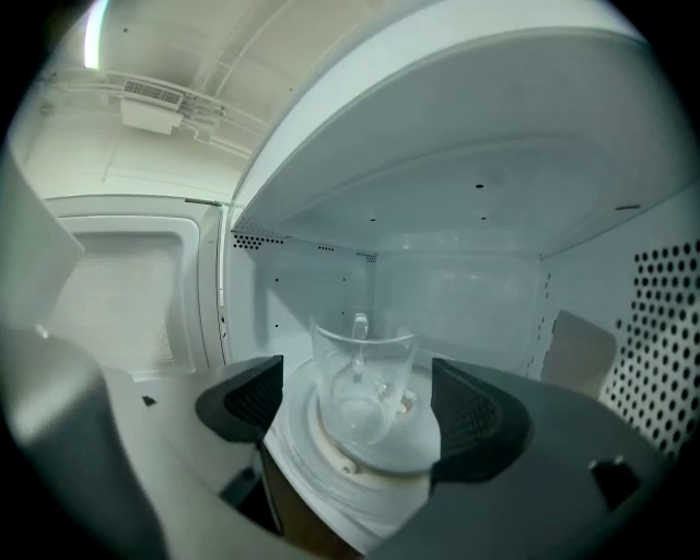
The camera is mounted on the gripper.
How far into the scene is point 362,298, counting from the camera?
A: 54.5 cm
B: 33.5 cm
B: 33.5 cm
Estimate how far from the lens point 275,382 is.
A: 9.9 cm
B: 7.0 cm
C: 4.9 cm
B: 7.0 cm
Report the depth value at point 269,278.
A: 42.2 cm
B: 19.5 cm
B: 19.5 cm
How far does the camera sit from point 375,279?
A: 16.3 cm
B: 34.7 cm
B: 34.7 cm
what is distance of point 279,340 to the camera
A: 15.0 cm
B: 21.5 cm
C: 10.4 cm
B: 21.5 cm
What's the distance from my viewpoint to point 370,258?
A: 17.6 cm
B: 32.7 cm
C: 9.5 cm
D: 5.1 cm
B: 32.7 cm
How far is point 275,382 from point 380,302?
A: 137.4 cm
B: 63.4 cm
C: 29.2 cm
C: 29.2 cm
